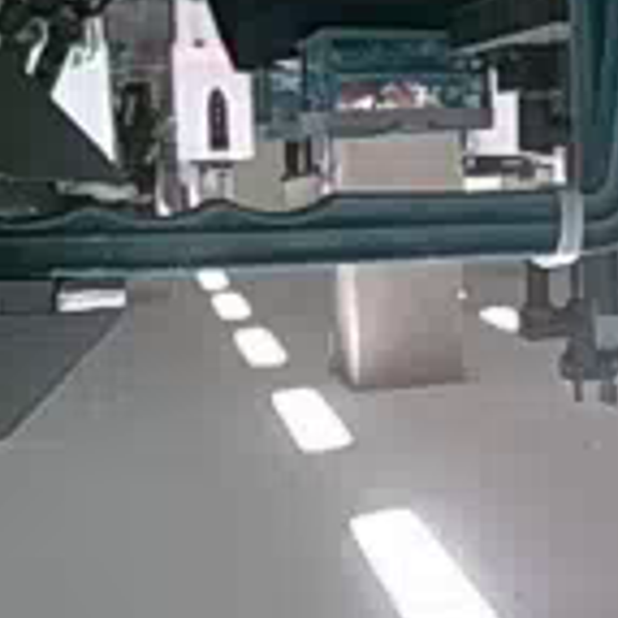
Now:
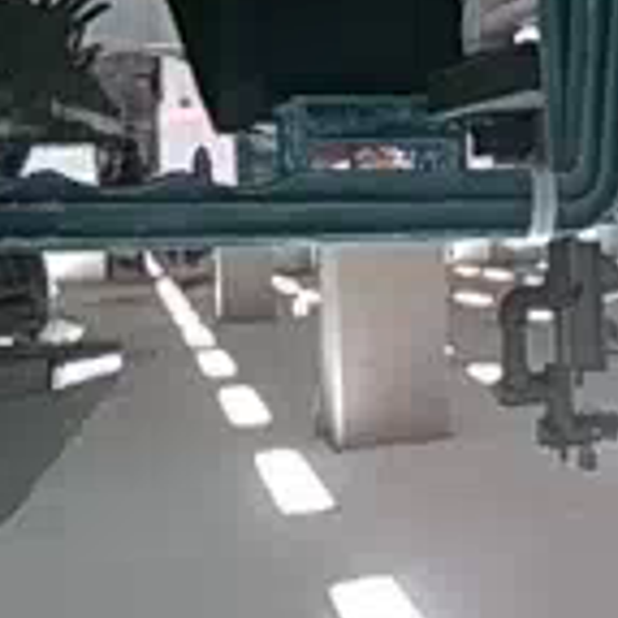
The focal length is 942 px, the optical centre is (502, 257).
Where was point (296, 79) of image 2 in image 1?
[315, 10]
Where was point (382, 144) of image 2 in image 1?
[406, 80]
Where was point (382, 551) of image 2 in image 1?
[400, 486]
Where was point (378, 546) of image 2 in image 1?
[396, 481]
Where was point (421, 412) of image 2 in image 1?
[438, 352]
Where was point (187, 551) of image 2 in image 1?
[210, 485]
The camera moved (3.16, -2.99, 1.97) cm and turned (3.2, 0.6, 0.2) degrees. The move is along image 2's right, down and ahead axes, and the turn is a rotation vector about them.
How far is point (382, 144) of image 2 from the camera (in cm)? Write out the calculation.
In image 1: (406, 80)
Lens distortion: small
With the camera's turn undone = (406, 80) rotated by (-3.2, -0.6, -0.2) degrees = (396, 134)
Parallax in x = 396 − 382 = 14 px
Pixels from centre = 396 − 502 = -106 px
Depth = (focal length × move right − pixels from centre × move ahead) / parallax = (942 × 3.16 − (-106) × 1.97) / 14 = (2976.72 − (-208.82)) / 14 = 3185.54 / 14 = 227.5 cm
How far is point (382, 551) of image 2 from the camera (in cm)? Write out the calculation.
In image 1: (400, 486)
Lens distortion: small
With the camera's turn undone = (400, 486) rotated by (-3.2, -0.6, -0.2) degrees = (389, 543)
Parallax in y = 543 − 551 = -8 px, too small to triangulate
Estimated depth ≈ 439.1 cm
